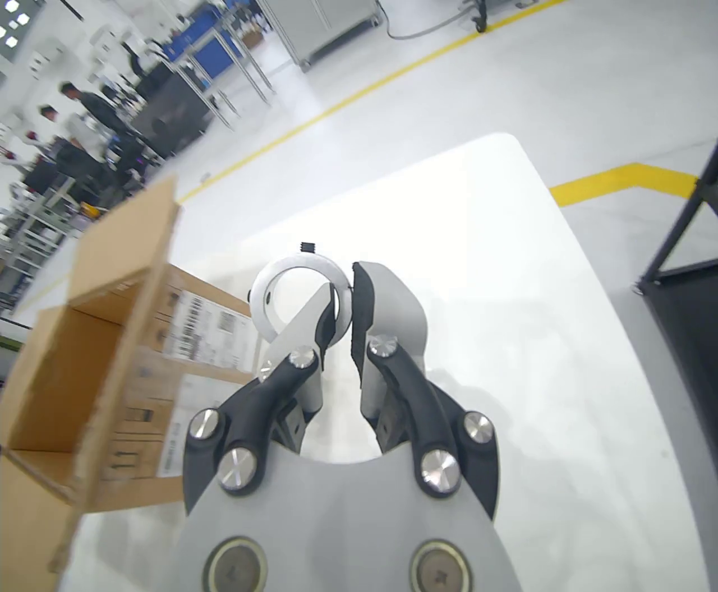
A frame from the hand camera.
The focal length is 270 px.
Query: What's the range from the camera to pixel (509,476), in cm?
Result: That's 20.5 centimetres.
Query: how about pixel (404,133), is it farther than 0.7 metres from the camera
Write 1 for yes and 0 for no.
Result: 1
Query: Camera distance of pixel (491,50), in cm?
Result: Roughly 145.9 centimetres from the viewpoint.
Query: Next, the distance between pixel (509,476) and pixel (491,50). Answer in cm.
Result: Looks like 210.8 centimetres.
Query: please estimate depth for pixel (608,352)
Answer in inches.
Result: Close to 8.1 inches.
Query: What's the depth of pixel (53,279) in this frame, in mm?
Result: Roughly 3558 millimetres from the viewpoint.
